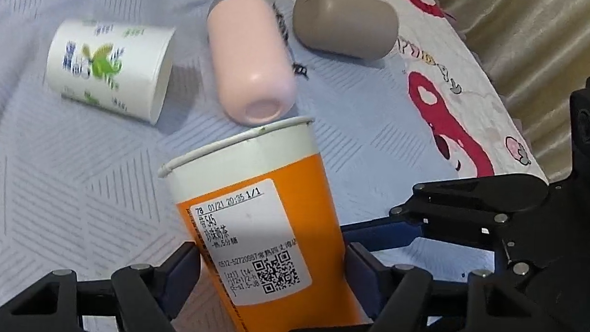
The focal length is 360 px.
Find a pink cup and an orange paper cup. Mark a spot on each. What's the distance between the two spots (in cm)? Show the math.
Pink cup: at (250, 55), depth ~ 25.4 cm
Orange paper cup: at (253, 196), depth ~ 13.7 cm
Offset in the image plane ~ 9.3 cm
Depth offset = 25.4 - 13.7 = 11.7 cm
Distance = sqrt(offset in the image plane**2 + depth offset**2) = sqrt(9.3**2 + 11.7**2) = 14.9 cm
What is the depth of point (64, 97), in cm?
22.5
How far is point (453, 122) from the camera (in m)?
0.501
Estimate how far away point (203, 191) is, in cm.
14.1
